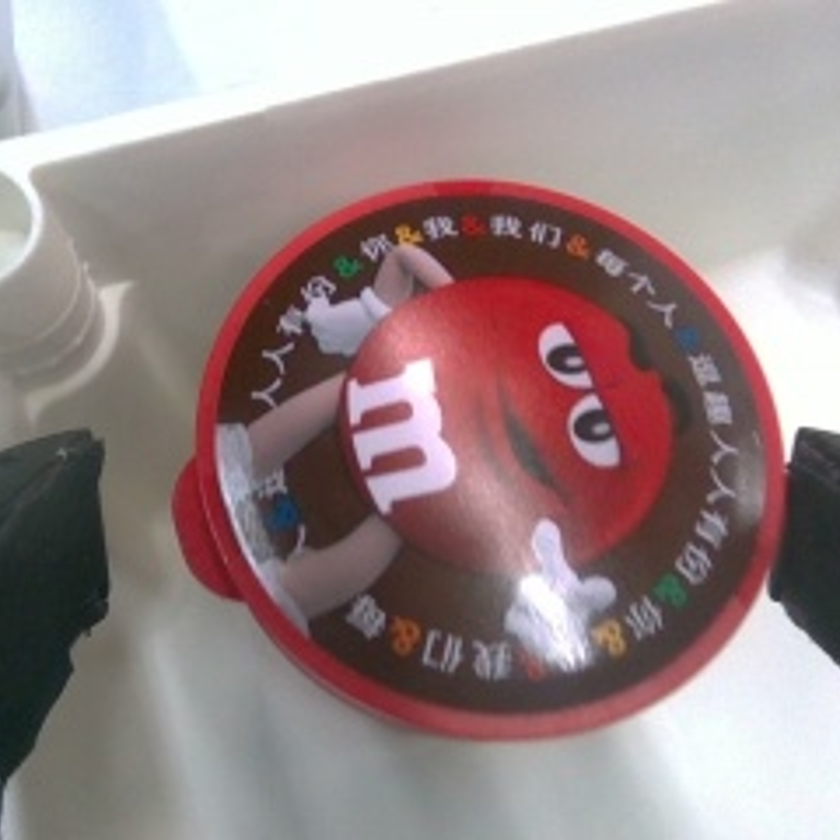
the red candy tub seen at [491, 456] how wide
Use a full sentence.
The span of the red candy tub seen at [491, 456] from edge to edge is 62 millimeters.
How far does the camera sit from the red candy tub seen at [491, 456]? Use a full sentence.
Relative to the camera, the red candy tub seen at [491, 456] sits at a depth of 78 millimeters.
